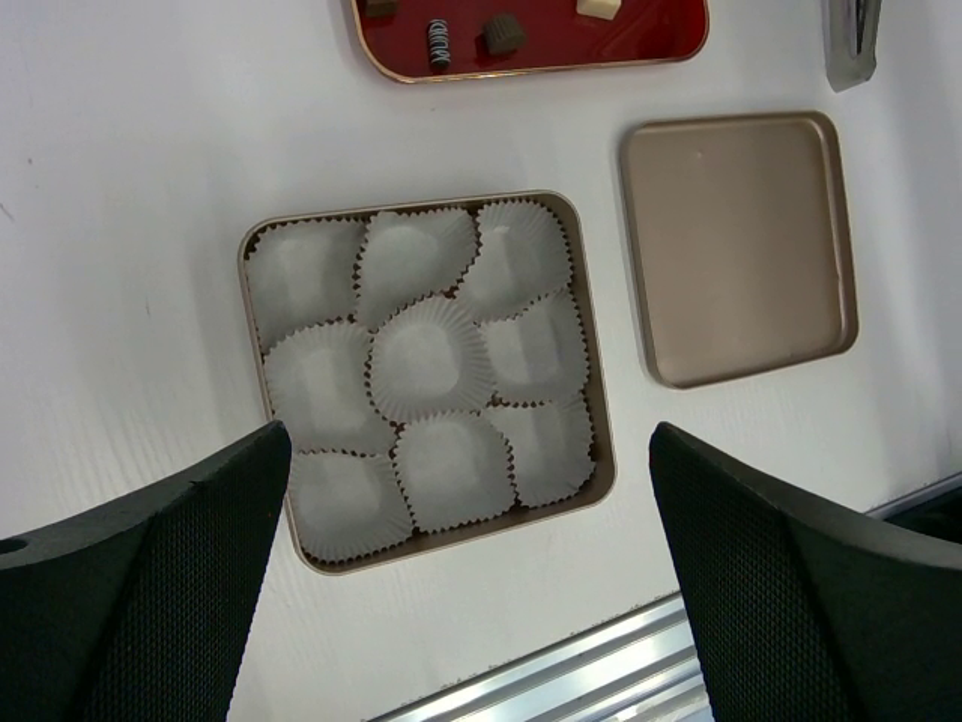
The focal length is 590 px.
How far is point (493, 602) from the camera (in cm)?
38.3
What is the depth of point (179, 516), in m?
0.093
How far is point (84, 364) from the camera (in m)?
0.310
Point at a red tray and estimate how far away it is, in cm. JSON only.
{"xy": [653, 30], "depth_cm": 40.0}
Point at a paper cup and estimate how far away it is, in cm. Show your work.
Pixel: (316, 367)
Opposite edges: (310, 329), (341, 450)
Span in pixels = sqrt((341 - 310)^2 + (450 - 329)^2) = 125 px
Actual span ≈ 6.8 cm
Depth = focal length * actual span / span in pixels = 590 * 6.8 / 125 = 32.1 cm
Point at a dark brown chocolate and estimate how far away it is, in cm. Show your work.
Pixel: (505, 36)
Opposite edges: (486, 42), (521, 25)
Span in pixels = sqrt((521 - 486)^2 + (42 - 25)^2) = 39 px
Actual span ≈ 2.4 cm
Depth = focal length * actual span / span in pixels = 590 * 2.4 / 39 = 36.3 cm
